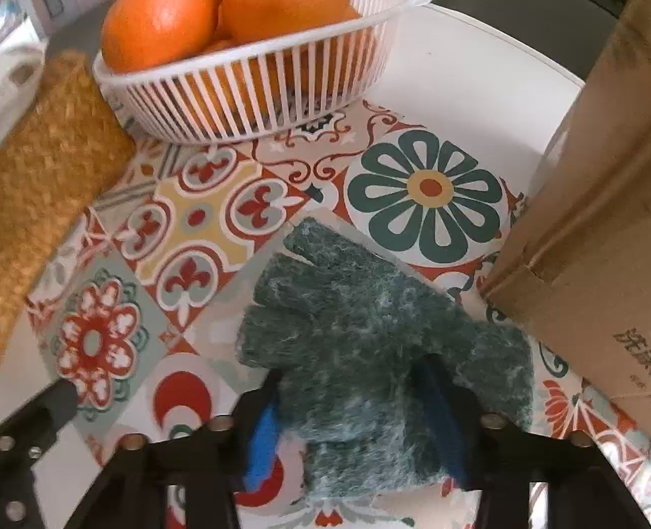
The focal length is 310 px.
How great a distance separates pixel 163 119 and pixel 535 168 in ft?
0.829

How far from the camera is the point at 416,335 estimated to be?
0.376 feet

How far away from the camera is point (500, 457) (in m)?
0.056

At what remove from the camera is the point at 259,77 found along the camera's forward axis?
14.2 centimetres

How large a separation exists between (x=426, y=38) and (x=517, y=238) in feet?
0.896

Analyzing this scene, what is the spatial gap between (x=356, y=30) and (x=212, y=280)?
151mm

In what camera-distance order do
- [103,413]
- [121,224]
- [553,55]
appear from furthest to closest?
[553,55] → [121,224] → [103,413]

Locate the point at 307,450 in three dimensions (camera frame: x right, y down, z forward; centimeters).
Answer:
(-0.9, 7.4, 10.9)

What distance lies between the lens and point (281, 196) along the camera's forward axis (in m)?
0.171

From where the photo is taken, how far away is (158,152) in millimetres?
199

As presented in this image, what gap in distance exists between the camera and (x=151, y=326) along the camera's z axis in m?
0.145

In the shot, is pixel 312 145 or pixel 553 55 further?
pixel 553 55

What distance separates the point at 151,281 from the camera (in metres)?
0.155

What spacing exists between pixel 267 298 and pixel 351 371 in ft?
0.155

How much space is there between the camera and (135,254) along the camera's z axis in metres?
0.163

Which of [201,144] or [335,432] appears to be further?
[201,144]

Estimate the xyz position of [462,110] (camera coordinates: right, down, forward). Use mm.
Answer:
(101, -119, 199)
